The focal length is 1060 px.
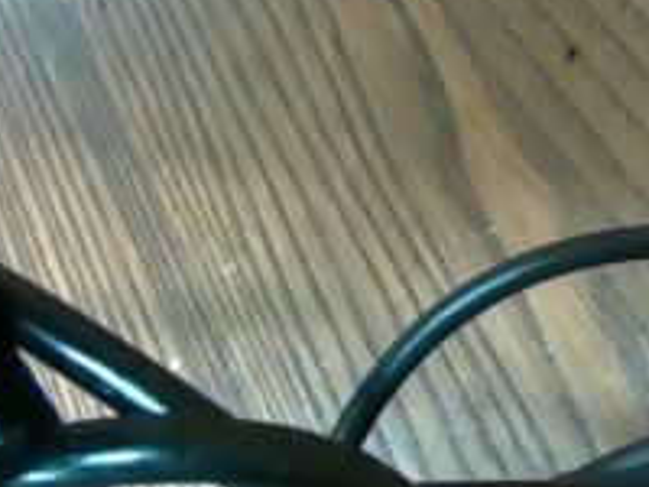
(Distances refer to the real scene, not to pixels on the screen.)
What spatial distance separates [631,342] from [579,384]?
0.011 meters

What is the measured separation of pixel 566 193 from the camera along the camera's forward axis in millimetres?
178

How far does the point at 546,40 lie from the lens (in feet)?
0.607

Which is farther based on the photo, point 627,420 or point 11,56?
point 11,56

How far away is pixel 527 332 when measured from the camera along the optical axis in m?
0.178

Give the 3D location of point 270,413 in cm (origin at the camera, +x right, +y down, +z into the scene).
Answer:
(-0.9, 3.3, 20.7)

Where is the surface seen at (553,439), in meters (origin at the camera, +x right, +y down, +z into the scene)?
(0.038, 0.033, 0.171)

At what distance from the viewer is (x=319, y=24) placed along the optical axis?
0.216 m

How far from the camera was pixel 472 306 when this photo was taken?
179 mm

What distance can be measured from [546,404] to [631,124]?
0.162 ft

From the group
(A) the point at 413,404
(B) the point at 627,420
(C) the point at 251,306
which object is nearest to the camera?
(B) the point at 627,420

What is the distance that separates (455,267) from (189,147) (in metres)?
0.070

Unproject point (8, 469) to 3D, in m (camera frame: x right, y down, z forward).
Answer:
(-0.024, 0.018, 0.088)

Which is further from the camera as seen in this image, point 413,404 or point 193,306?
point 193,306

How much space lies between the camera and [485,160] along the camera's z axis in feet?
0.618

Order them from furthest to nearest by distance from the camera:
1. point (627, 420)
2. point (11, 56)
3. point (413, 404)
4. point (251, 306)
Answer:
point (11, 56) > point (251, 306) > point (413, 404) > point (627, 420)

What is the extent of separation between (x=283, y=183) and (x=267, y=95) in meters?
0.019

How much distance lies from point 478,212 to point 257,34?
0.066 metres

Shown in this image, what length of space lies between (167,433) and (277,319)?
126 mm

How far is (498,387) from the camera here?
17.9 cm

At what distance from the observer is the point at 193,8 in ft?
0.778

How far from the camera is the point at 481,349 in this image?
182mm

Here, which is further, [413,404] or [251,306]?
[251,306]
